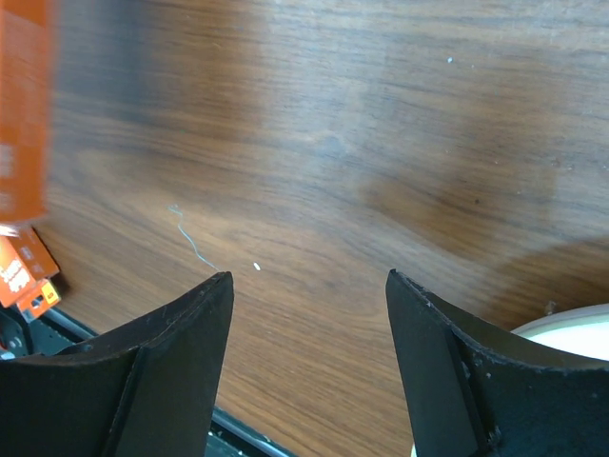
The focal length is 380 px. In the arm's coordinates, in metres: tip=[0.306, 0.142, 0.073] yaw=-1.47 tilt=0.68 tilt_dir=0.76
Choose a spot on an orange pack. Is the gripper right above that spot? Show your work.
Orange pack: pixel (20, 197)
Going straight down, the gripper lands at: (362, 230)
Offset right in the image ≈ -0.126 m
Offset up in the image ≈ 0.028 m
Image right, in the arm's axes = (cos(yaw), sin(yaw)) = (cos(-1.47), sin(-1.47)) = (0.101, -0.995)
Image up, in the arm's axes = (-sin(yaw), cos(yaw)) = (0.995, 0.101)
Move = offset right × image right + offset up × image up = -0.126 × (0.101, -0.995) + 0.028 × (0.995, 0.101) = (0.015, 0.128) m
New position = tip + move = (0.306, 0.142) + (0.015, 0.128) = (0.321, 0.270) m
Length of the move = √(0.015² + 0.128²) = 0.129 m
Lined up (within 0.02 m)? 0.129 ≥ 0.02, so no
